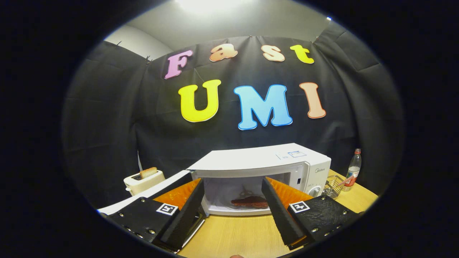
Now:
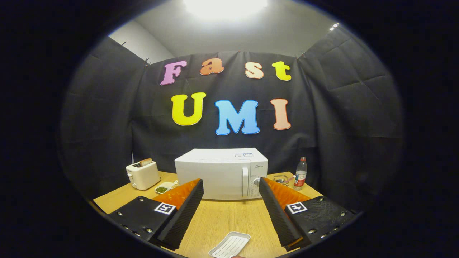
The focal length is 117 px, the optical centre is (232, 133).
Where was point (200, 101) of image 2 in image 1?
[215, 90]
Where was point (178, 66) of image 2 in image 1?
[183, 57]
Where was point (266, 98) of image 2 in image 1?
[293, 82]
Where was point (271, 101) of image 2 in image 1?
[300, 85]
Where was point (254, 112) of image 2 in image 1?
[283, 98]
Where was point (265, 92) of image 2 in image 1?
[290, 75]
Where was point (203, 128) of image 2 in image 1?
[221, 123]
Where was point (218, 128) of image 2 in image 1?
[241, 122]
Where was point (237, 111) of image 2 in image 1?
[263, 99]
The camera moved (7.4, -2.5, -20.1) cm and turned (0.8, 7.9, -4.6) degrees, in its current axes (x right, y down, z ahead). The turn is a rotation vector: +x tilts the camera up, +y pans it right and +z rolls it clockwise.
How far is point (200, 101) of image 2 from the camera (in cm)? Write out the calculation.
In image 1: (215, 90)
Lens distortion: too large to triangulate
Depth: about 90.0 cm
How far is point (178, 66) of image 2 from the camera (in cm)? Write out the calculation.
In image 1: (183, 57)
Lens distortion: too large to triangulate
Depth: about 90.4 cm
